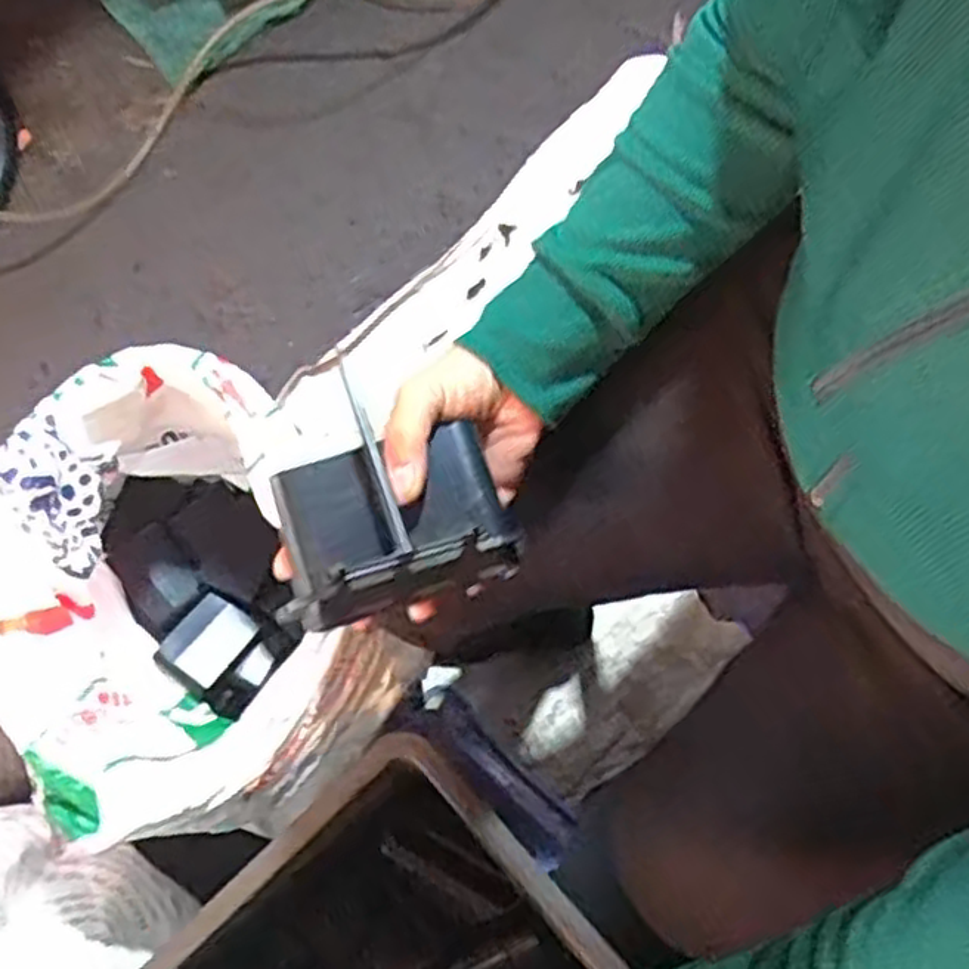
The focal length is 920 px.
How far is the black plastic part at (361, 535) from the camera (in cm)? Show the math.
Edge pixels: (286, 608), (518, 533)
True size ≈ 11.5 cm
Size in the image = √((518 − 286)² + (608 − 533)²) = 244 px
Depth = focal length × true size ÷ size in the image = 920 × 11.5 ÷ 244 = 43.4 cm
